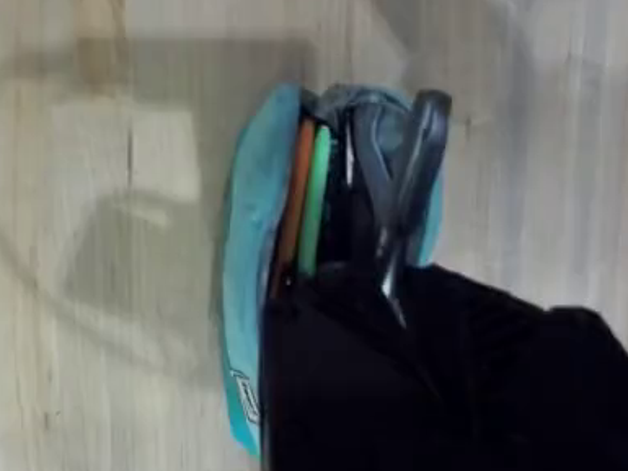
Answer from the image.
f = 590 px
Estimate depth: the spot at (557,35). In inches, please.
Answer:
15.1 inches
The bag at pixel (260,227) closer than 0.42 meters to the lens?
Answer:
yes
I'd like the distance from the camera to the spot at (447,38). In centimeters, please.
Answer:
37.3 centimeters
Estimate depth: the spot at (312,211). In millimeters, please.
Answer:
321 millimeters
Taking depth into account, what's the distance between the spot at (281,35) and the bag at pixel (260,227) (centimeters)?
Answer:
12.8 centimeters
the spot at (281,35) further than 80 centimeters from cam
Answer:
no
